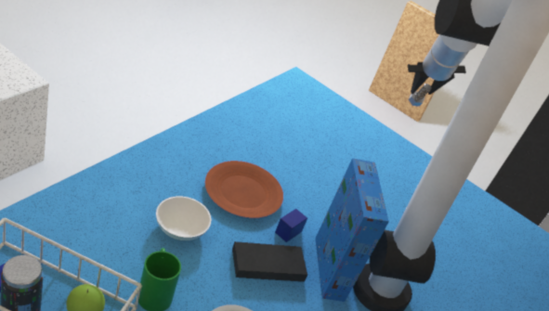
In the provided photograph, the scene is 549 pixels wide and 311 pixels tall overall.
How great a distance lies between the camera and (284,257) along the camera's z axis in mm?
1547

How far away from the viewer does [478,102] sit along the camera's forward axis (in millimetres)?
1233

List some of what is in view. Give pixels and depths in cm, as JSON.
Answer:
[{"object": "box", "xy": [268, 262], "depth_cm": 152.2}, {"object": "plate", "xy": [243, 188], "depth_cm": 172.2}, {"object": "mug", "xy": [157, 289], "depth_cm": 131.7}]

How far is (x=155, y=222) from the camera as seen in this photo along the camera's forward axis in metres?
1.556

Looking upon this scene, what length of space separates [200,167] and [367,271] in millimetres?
510

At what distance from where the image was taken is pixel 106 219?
59.85 inches

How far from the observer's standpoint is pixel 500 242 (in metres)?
1.848

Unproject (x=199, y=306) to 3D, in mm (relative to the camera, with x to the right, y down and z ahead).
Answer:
(-161, 323, 1409)

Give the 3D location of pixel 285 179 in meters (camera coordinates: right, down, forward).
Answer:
(0.030, 0.066, 1.802)

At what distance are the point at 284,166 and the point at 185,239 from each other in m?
0.441

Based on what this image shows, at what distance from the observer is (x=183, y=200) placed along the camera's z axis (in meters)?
1.590

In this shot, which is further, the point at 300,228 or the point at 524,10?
the point at 300,228

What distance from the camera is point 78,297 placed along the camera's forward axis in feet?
4.154

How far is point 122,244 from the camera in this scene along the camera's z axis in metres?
1.478

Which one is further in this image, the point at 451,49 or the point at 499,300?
the point at 499,300

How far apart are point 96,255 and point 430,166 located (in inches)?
28.97

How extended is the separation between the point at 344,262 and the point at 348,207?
11.9 centimetres

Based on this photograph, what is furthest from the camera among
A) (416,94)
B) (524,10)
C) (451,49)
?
(416,94)
